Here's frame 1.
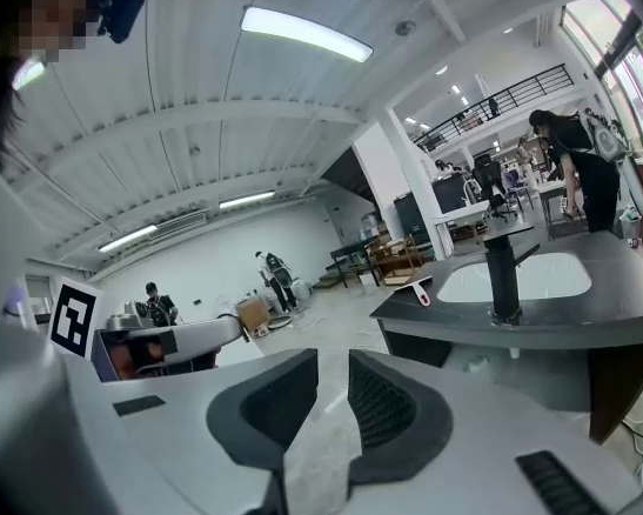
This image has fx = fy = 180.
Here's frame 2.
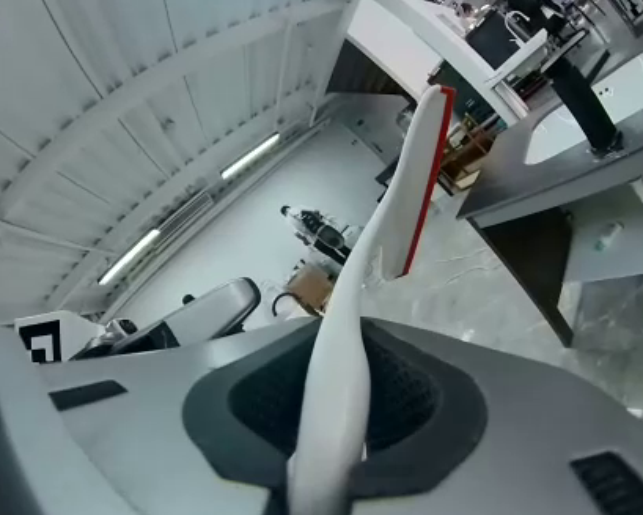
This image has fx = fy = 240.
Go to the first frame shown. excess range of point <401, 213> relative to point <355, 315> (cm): 64
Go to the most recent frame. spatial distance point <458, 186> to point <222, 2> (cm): 319
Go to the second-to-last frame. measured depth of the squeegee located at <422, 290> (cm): 52
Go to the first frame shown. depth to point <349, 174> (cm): 426
